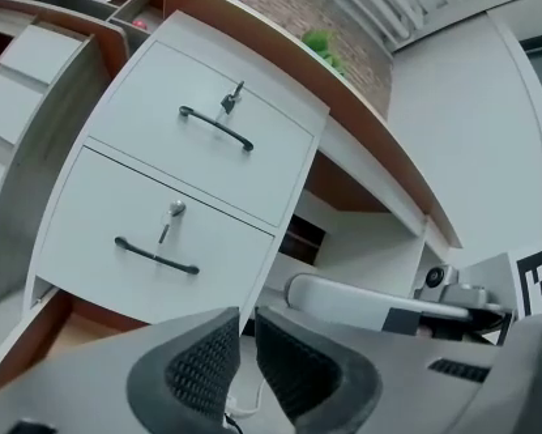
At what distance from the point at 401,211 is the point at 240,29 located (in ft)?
1.841

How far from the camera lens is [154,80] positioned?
207mm

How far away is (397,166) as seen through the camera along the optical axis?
43.5cm

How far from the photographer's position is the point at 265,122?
0.944 ft

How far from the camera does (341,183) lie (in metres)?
0.660

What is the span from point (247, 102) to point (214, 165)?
11.3cm

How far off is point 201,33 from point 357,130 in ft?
1.116

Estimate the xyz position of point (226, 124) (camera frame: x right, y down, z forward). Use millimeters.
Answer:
(-61, -132, 260)

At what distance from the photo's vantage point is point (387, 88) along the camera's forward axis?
145.1 cm

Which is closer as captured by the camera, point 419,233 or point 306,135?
point 306,135

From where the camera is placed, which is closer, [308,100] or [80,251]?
[80,251]

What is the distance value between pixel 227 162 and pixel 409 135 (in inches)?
60.90

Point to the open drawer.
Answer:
(59, 331)

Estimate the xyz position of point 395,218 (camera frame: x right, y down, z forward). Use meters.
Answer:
(0.467, 0.009, 0.694)

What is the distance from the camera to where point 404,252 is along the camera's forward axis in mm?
622

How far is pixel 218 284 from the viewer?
0.270 m

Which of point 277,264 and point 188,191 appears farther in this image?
point 277,264

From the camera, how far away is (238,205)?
27.6cm
